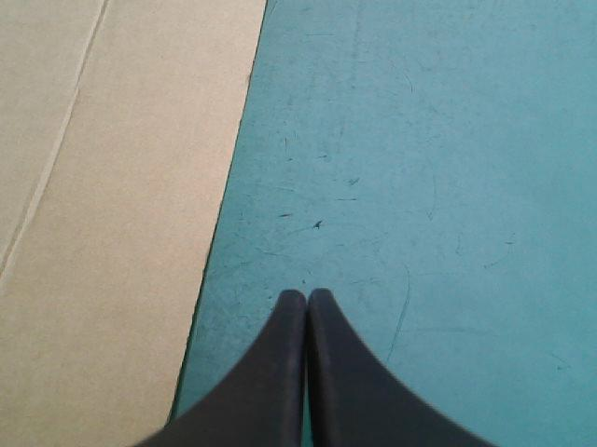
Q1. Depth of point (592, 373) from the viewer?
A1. Around 8.8 inches.

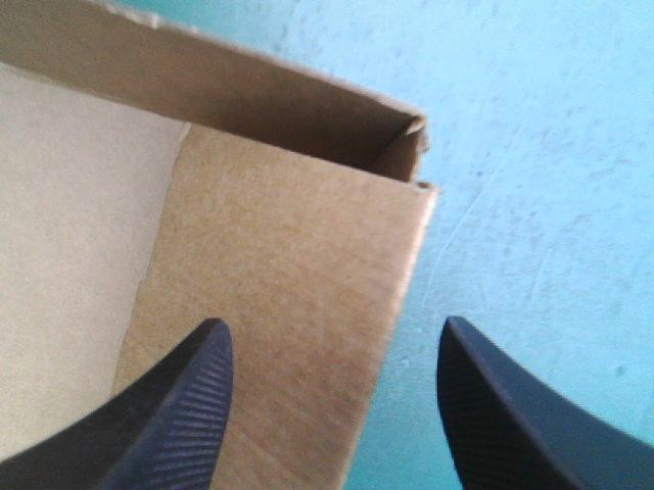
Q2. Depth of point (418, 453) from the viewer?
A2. Around 9.5 inches.

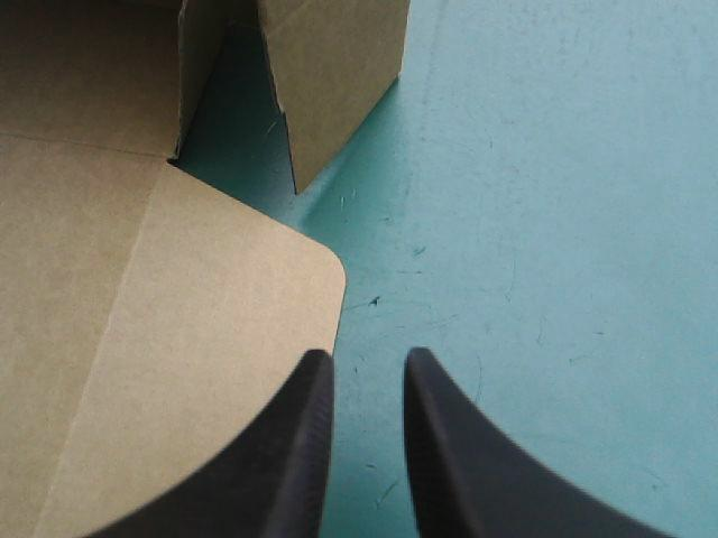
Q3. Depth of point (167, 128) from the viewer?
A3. Around 11.1 inches.

